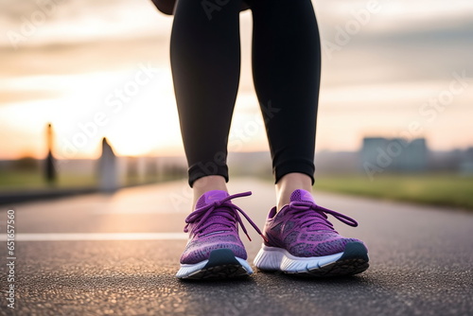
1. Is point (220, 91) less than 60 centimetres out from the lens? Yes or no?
no
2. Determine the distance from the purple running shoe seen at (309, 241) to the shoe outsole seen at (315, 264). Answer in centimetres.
It comes to 4.7 centimetres.
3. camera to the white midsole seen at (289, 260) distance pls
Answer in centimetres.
118.2 centimetres from the camera.
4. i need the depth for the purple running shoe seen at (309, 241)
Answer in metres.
Roughly 1.178 metres.
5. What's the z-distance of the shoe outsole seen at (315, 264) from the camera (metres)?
Estimated at 1.140 metres.
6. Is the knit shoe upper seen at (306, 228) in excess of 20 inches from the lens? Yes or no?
yes
